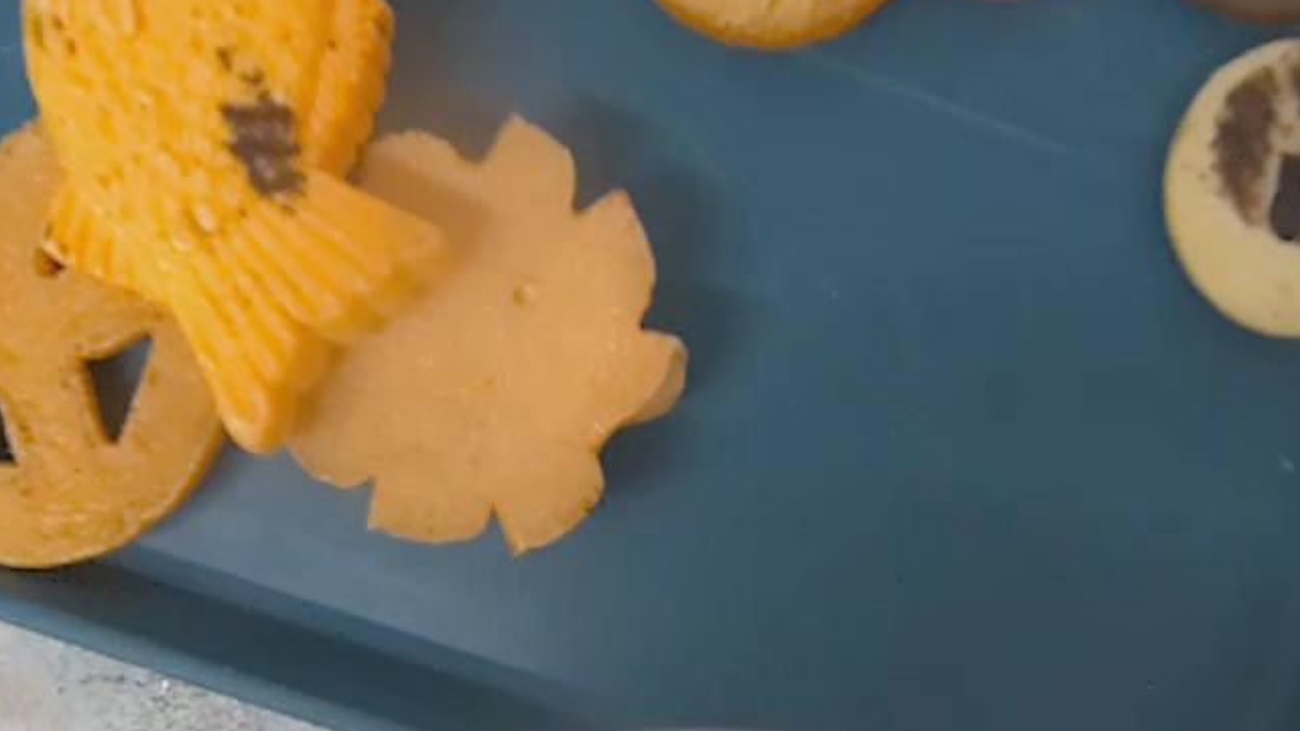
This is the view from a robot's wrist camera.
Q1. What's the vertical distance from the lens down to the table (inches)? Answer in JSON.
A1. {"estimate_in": 6}

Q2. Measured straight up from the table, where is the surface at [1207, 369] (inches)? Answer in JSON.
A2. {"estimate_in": 0}

